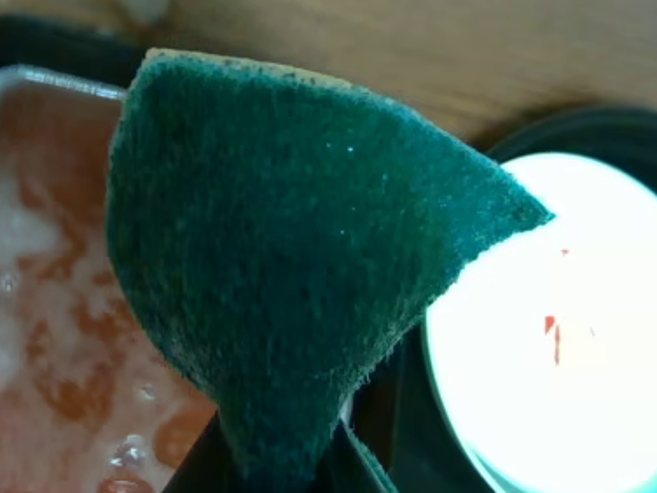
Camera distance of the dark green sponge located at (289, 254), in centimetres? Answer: 7.4 cm.
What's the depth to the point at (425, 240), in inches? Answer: 3.1 in.
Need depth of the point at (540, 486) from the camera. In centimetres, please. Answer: 27.0 cm.
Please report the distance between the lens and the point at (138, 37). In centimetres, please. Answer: 25.1 cm.
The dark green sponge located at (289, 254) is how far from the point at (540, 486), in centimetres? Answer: 24.6 cm.
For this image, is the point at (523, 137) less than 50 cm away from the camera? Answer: Yes.
